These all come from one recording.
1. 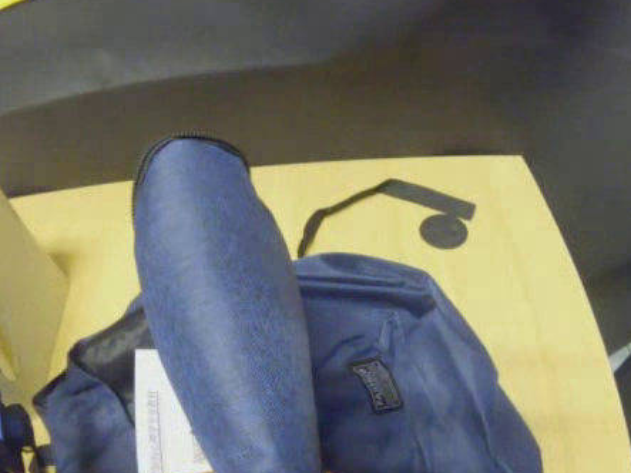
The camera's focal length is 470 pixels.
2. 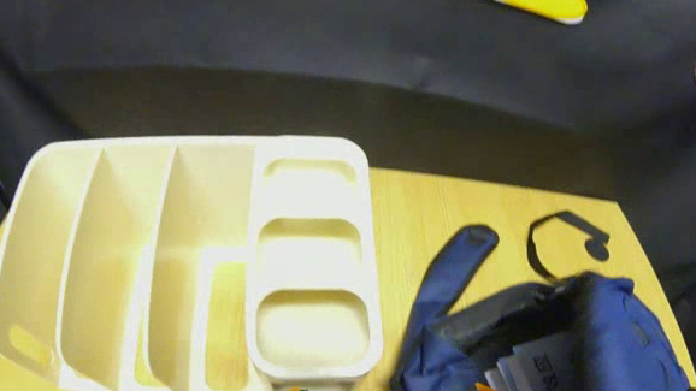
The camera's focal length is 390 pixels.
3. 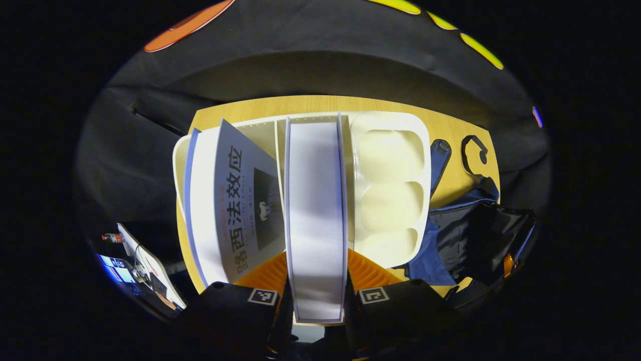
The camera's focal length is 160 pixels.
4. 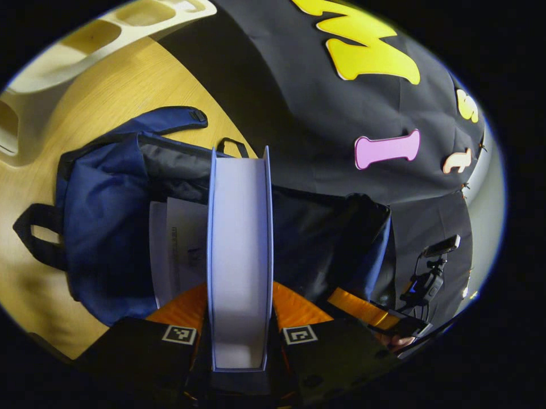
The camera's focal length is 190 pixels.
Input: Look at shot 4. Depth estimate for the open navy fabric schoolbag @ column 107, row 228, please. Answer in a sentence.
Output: The estimated depth of the open navy fabric schoolbag @ column 107, row 228 from the camera is 11.1 centimetres.
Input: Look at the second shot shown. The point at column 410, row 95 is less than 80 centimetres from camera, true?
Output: Yes
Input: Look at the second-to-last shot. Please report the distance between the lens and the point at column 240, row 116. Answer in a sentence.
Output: In camera coordinates, the point at column 240, row 116 has a depth of 34.0 centimetres.
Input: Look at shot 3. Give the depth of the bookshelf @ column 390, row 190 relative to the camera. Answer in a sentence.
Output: From where the picture was taken, the bookshelf @ column 390, row 190 is about 15.5 centimetres away.
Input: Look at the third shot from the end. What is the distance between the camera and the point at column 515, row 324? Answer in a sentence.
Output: The camera sees the point at column 515, row 324 at a depth of 34.4 centimetres.
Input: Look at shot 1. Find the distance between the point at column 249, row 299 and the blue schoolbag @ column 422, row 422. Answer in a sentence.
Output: The point at column 249, row 299 and the blue schoolbag @ column 422, row 422 are 26.7 centimetres apart.
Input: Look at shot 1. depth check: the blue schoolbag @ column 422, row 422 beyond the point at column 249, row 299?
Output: Yes
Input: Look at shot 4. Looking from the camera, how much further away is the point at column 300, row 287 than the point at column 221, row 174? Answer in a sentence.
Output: The depth gap between the point at column 221, row 174 and the farther point at column 300, row 287 is 7.5 centimetres.
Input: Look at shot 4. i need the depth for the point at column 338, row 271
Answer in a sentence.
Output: Along the camera's viewing axis, the point at column 338, row 271 is 19.3 centimetres out.
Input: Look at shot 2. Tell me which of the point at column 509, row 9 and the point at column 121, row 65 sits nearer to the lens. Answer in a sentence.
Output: Out of the point at column 509, row 9 and the point at column 121, row 65, closest to the camera is the point at column 509, row 9.
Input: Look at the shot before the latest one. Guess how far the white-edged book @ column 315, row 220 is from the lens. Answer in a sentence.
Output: Along the camera's viewing axis, the white-edged book @ column 315, row 220 is 9.4 centimetres out.
